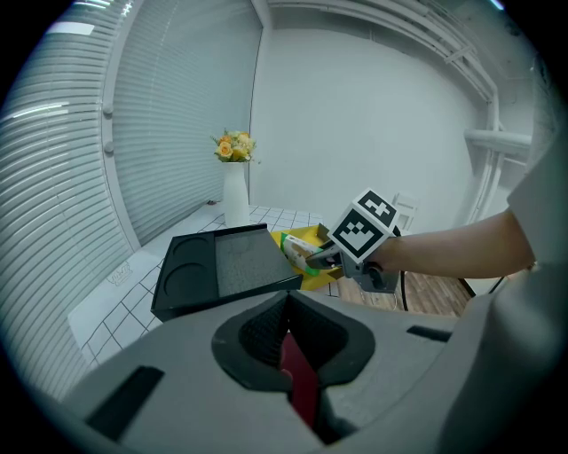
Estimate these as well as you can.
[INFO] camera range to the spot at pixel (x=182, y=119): 39.8 cm
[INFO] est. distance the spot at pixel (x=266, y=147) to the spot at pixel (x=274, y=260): 121.9 cm
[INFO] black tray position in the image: (x=223, y=267)
